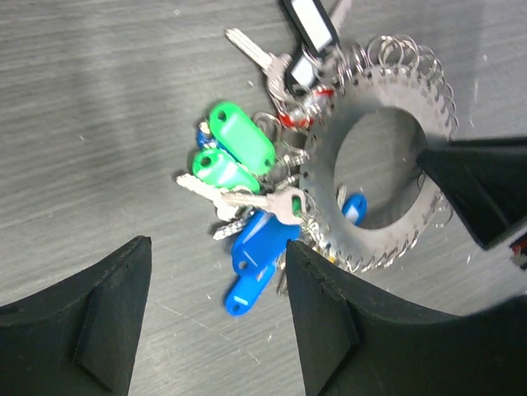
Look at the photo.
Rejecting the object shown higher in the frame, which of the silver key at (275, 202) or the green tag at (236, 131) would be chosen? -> the silver key
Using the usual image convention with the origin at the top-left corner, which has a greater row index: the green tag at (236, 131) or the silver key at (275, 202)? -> the silver key
